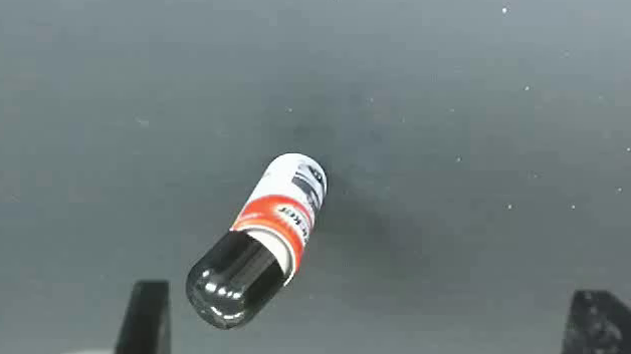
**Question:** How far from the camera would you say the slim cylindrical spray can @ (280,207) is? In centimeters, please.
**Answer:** 51.5cm.

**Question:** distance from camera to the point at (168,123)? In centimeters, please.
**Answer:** 62.1cm.

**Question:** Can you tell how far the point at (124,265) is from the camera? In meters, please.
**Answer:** 0.682m.

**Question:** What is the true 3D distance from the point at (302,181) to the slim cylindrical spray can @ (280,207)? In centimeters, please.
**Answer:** 5.9cm.

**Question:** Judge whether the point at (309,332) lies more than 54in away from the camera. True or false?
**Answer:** False.

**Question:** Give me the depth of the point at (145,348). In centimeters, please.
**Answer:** 12.1cm.

